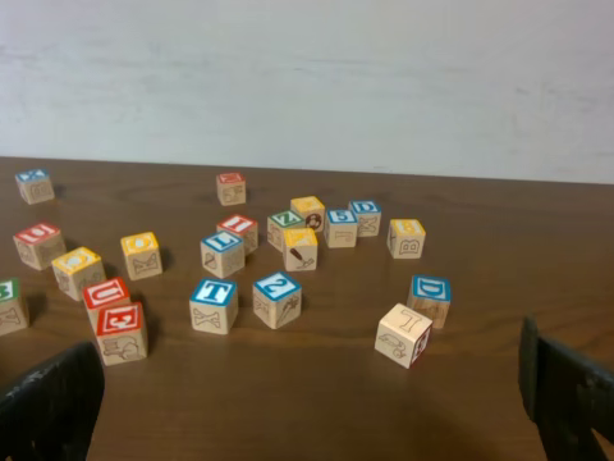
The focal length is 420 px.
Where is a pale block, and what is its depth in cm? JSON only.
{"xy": [404, 327], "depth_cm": 30.6}
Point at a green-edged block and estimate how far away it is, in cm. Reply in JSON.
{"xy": [0, 292], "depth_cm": 31.4}
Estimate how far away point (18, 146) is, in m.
0.608
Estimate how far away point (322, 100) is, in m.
0.576
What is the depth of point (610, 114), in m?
0.592
